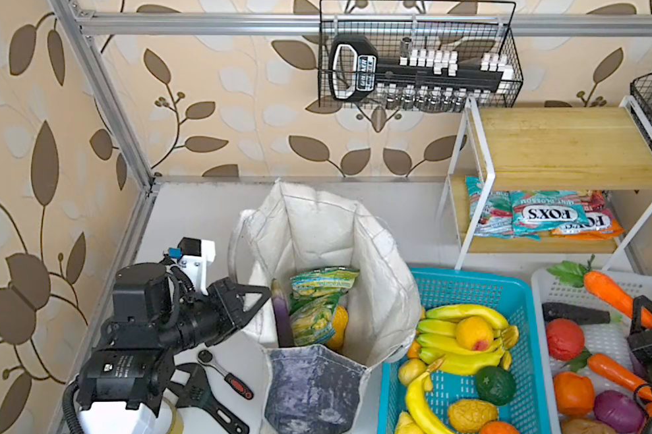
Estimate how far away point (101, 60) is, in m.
1.011
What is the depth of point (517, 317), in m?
0.911
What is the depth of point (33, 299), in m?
0.839
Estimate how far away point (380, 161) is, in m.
1.233
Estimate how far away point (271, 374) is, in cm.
64.3
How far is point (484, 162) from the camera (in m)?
0.761
